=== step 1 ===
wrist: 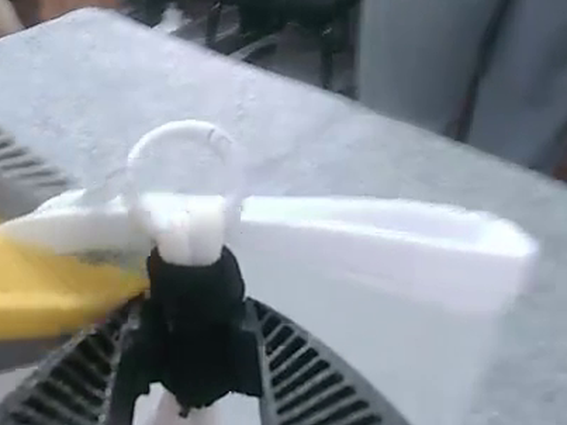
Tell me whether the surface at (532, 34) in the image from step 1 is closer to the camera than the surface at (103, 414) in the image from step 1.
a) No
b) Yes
a
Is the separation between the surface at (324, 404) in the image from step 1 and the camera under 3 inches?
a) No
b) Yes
a
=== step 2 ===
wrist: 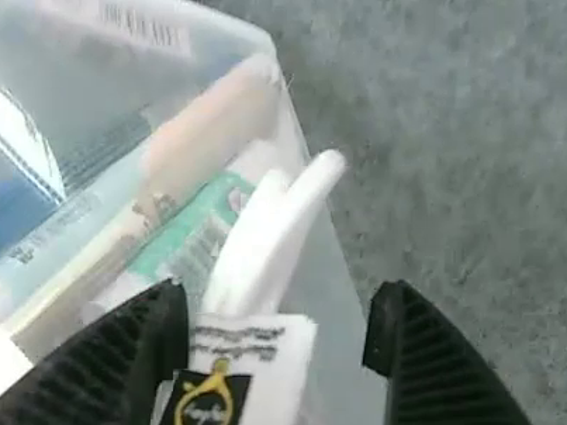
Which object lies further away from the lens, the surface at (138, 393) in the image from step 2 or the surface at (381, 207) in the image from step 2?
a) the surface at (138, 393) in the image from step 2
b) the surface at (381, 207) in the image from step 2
b
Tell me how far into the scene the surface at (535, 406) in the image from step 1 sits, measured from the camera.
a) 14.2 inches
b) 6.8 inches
a
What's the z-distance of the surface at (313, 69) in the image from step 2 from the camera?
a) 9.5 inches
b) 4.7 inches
a
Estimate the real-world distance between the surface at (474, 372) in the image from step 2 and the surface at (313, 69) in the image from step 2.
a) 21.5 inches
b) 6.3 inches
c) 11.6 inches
b
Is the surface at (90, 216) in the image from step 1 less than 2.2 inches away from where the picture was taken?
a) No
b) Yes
a
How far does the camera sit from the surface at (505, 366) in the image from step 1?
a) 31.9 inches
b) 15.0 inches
b
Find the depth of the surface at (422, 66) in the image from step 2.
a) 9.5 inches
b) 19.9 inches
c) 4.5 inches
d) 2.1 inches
a
